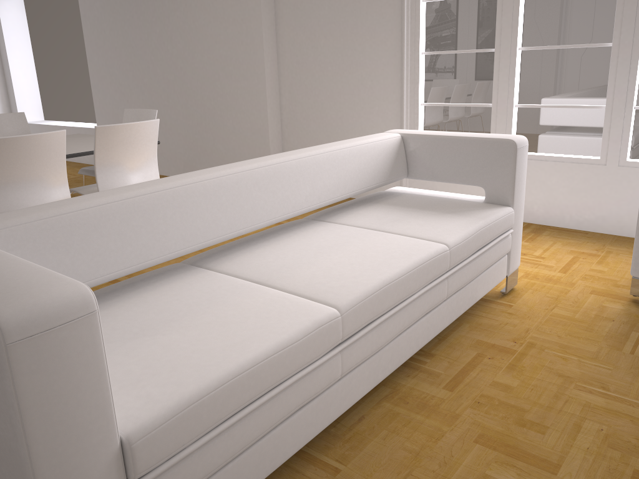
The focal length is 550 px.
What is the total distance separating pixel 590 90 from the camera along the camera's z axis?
12.6 feet

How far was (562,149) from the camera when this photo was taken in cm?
406

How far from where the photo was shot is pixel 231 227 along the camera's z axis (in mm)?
2139

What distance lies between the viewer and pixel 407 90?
4655mm

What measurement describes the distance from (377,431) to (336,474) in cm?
25

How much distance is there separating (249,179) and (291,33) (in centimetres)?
350

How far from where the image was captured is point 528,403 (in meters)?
2.06

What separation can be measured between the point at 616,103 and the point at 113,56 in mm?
5699

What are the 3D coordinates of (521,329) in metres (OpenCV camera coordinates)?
(0.96, 0.48, 2.62)

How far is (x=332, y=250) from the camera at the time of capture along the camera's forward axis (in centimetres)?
220

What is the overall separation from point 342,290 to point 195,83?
481 cm

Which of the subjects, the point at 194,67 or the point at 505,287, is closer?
the point at 505,287

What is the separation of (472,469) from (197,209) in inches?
50.1

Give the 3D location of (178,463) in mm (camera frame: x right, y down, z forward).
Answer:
(-327, 546, 1281)

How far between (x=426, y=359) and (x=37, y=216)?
1618 mm

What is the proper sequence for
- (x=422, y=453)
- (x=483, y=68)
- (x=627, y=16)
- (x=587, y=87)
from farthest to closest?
(x=483, y=68) → (x=587, y=87) → (x=627, y=16) → (x=422, y=453)

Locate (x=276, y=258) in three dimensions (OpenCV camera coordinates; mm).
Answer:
(-167, 118, 2133)

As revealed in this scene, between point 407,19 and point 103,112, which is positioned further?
point 103,112

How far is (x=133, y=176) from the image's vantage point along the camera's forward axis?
3.73 m

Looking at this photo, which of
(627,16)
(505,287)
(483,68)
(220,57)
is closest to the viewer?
(505,287)

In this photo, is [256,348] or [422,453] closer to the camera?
[256,348]

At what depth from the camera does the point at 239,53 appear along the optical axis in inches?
218

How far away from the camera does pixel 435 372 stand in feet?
7.52
